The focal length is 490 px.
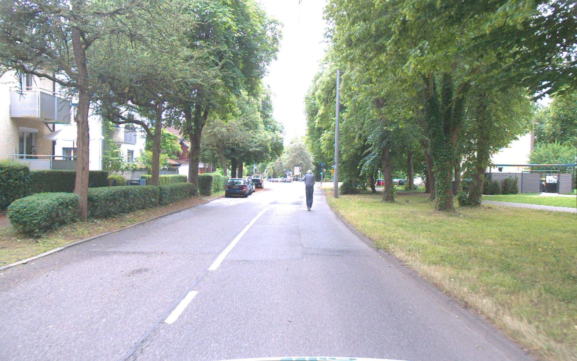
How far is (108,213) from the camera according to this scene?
15.5 m

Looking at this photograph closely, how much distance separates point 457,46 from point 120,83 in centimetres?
1152

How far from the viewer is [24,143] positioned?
23547 mm

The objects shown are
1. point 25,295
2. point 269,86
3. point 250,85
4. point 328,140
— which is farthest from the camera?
point 269,86

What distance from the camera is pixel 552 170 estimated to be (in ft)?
178

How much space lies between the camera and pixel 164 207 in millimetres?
22372

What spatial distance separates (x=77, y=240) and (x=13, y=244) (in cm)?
137

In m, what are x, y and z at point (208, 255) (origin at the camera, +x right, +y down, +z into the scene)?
(-1.69, 1.47, 9.65)

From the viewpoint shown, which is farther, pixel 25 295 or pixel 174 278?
pixel 174 278

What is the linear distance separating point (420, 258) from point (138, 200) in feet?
40.4

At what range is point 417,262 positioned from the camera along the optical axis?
8.39m

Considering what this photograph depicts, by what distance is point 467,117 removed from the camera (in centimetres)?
2246

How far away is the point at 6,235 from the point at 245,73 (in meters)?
23.2

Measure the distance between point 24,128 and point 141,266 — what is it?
719 inches

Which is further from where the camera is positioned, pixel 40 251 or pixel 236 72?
pixel 236 72

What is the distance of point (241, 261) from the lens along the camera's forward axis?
9.08m

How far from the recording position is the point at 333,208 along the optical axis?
25.1 meters

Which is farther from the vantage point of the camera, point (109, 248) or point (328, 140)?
point (328, 140)

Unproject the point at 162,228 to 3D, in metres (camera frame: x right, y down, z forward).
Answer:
(-3.96, 1.47, 14.70)

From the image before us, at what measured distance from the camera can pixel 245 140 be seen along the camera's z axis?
49808 mm

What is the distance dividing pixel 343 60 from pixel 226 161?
45.6 meters

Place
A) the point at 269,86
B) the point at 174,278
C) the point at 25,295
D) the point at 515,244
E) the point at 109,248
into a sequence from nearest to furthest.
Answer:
the point at 25,295 → the point at 174,278 → the point at 109,248 → the point at 515,244 → the point at 269,86

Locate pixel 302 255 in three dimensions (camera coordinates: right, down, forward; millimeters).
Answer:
(186, 1501, 9835)
